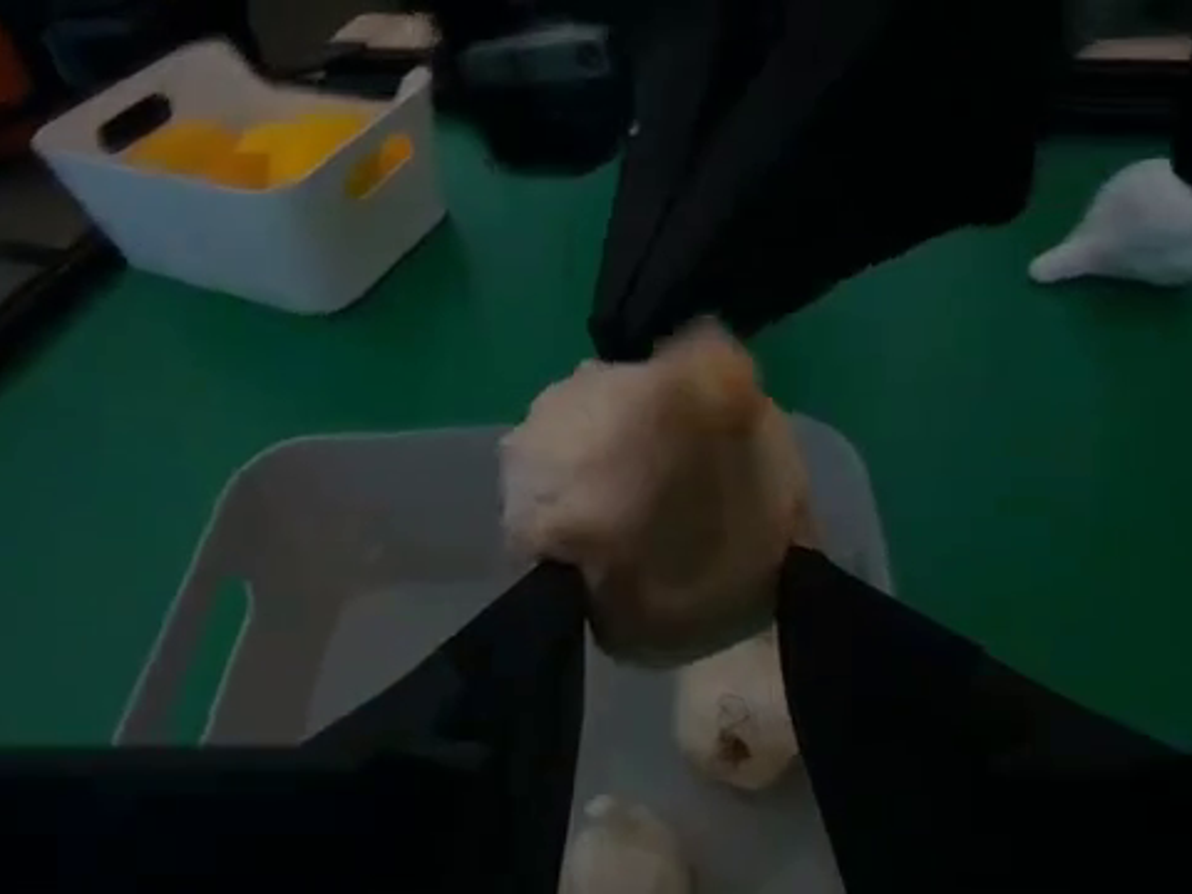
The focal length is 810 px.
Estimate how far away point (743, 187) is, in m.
0.119
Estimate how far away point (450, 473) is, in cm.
29.5
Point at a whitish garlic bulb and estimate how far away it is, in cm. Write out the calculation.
Pixel: (1146, 237)
Endpoints: (1126, 170), (1126, 279)
Apparent size = 279 - 170 = 109 px
True size ~ 4.9 cm
Depth = focal length * true size / apparent size = 810 * 4.9 / 109 = 36.4 cm
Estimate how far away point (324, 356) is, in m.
0.421
